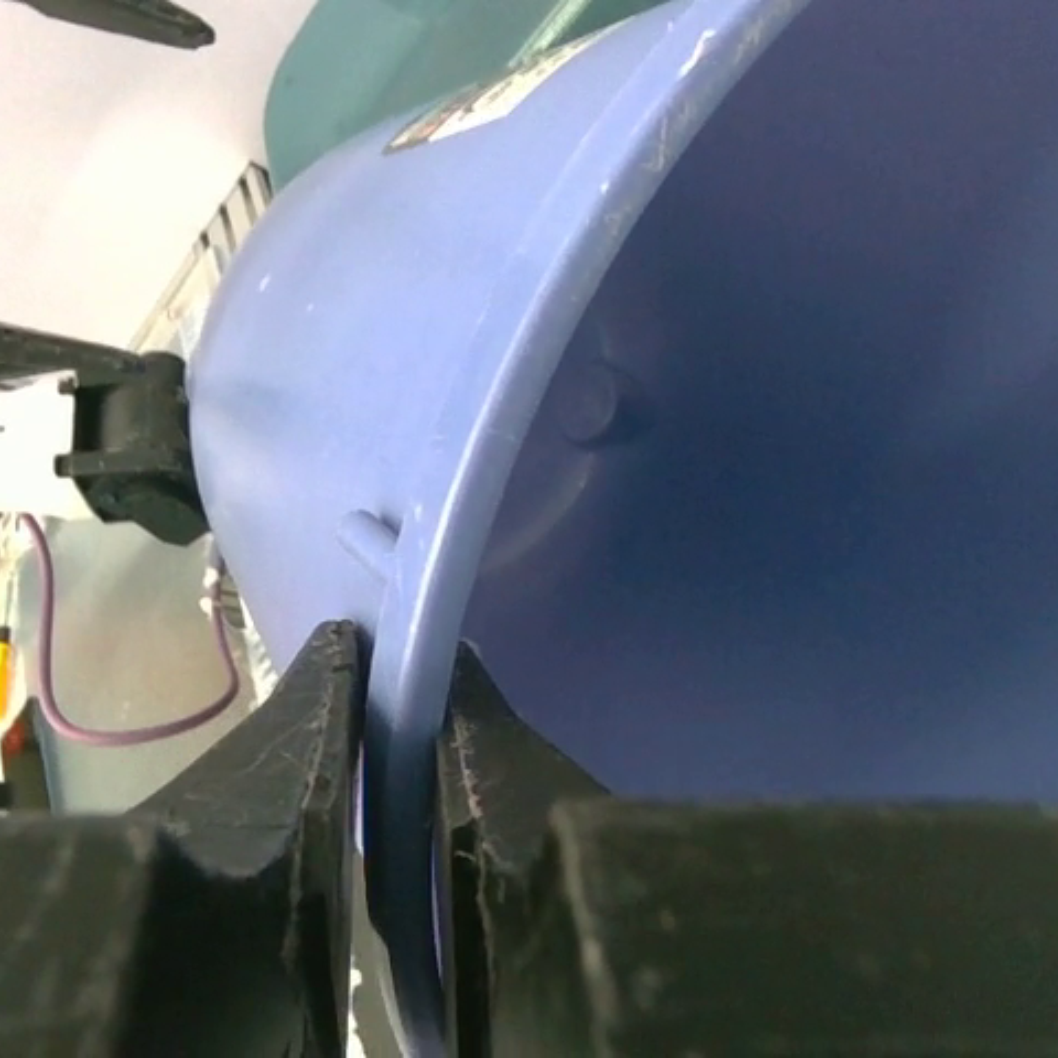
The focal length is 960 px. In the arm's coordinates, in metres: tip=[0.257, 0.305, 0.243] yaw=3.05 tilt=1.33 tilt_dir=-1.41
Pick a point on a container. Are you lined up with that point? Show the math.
Container: at (776, 373)
Spot straight below the gripper: (717, 726)
Offset right in the image ≈ 0.028 m
Offset up in the image ≈ 0.076 m
Image right, in the arm's axes = (cos(yaw), sin(yaw)) = (cos(3.05), sin(3.05)) = (-0.996, 0.091)
Image up, in the arm's axes = (-sin(yaw), cos(yaw)) = (-0.091, -0.996)
Move = offset right * image right + offset up * image up = 0.028 * (-0.996, 0.091) + 0.076 * (-0.091, -0.996) = (-0.035, -0.073) m
Target = tip + move = (0.257, 0.305) + (-0.035, -0.073) = (0.222, 0.232) m
Length of the move = sqrt((-0.035)^2 + (-0.073)^2) = 0.081 m
Lined up (within 0.02 m)? 0.081 >= 0.02, so no
